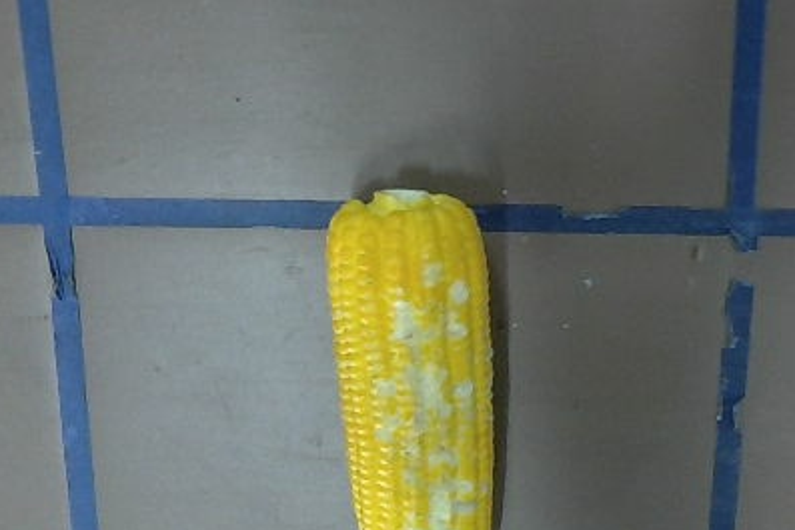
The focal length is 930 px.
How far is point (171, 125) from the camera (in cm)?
31.3
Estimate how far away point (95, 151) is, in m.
0.32
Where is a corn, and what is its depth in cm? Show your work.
Pixel: (405, 253)
Edge pixels: (346, 444), (492, 437)
Apparent size = sqrt((492 - 346)**2 + (444 - 437)**2) = 146 px
Physical size ~ 4.8 cm
Distance = focal length * physical size / apparent size = 930 * 4.8 / 146 = 30.6 cm
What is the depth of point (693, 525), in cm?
35.5
